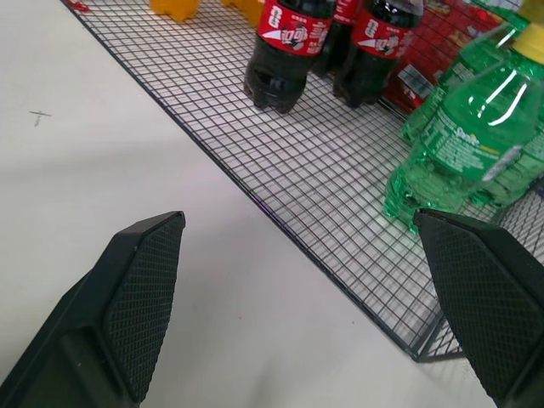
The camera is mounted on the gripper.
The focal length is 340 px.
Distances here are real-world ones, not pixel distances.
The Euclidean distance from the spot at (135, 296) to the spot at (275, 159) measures 0.249 m.
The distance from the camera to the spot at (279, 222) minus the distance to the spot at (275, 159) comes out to -0.053 m.
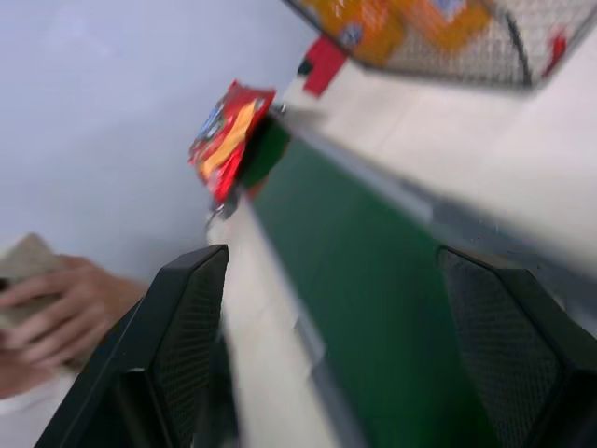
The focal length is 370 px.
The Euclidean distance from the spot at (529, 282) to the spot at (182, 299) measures 0.069 m.
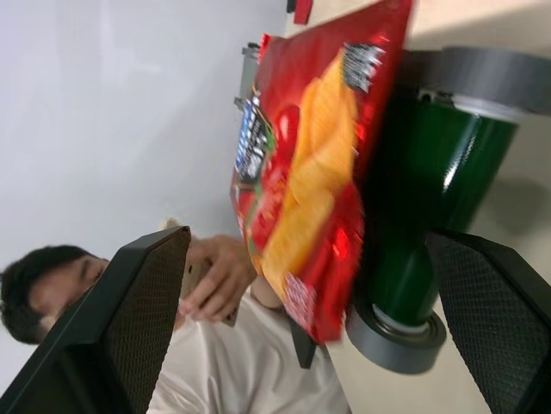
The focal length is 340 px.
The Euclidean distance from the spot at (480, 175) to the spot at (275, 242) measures 0.071 m.
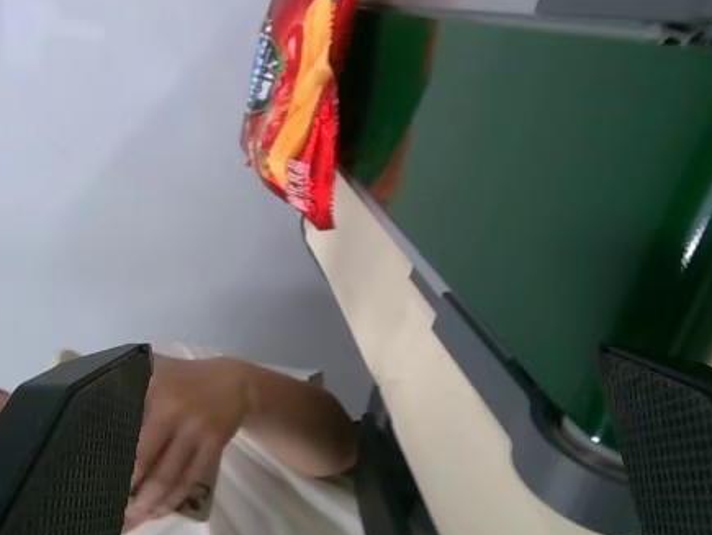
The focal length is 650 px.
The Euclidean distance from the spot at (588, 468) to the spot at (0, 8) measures 0.913 m.
